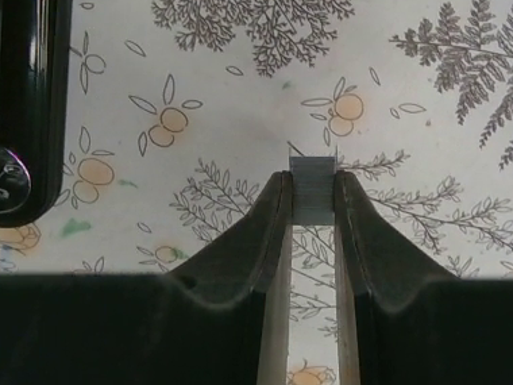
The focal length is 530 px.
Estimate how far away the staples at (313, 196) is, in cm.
14.6
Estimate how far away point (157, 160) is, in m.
0.190
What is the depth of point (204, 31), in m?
0.172
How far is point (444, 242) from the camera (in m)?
0.209
